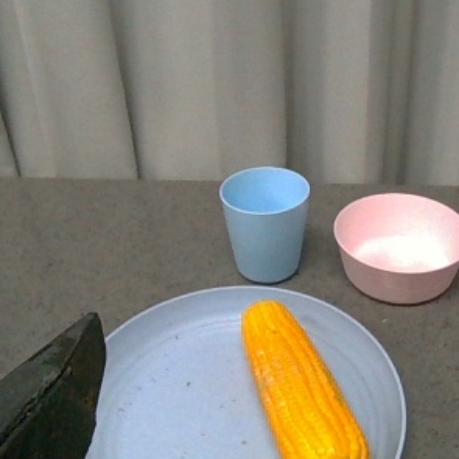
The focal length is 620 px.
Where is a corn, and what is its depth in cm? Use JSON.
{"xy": [319, 437], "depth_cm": 35.8}
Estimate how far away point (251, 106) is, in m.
0.65
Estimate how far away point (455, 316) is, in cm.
51.5
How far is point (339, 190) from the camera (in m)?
0.70
